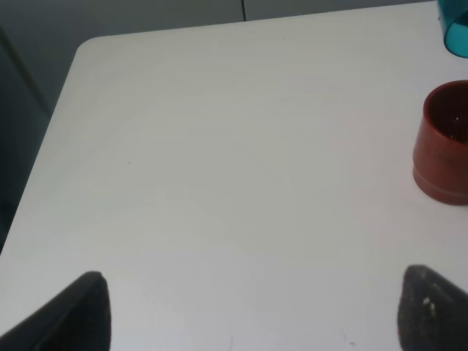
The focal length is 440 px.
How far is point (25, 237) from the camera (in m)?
0.46
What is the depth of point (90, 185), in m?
0.49
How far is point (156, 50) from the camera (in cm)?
65.3
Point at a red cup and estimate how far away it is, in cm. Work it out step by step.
Pixel: (444, 142)
Opposite edges: (440, 85), (440, 201)
Apparent size = 201 - 85 = 116 px
Actual size ≈ 10.7 cm
Depth = focal length * actual size / apparent size = 440 * 10.7 / 116 = 40.6 cm
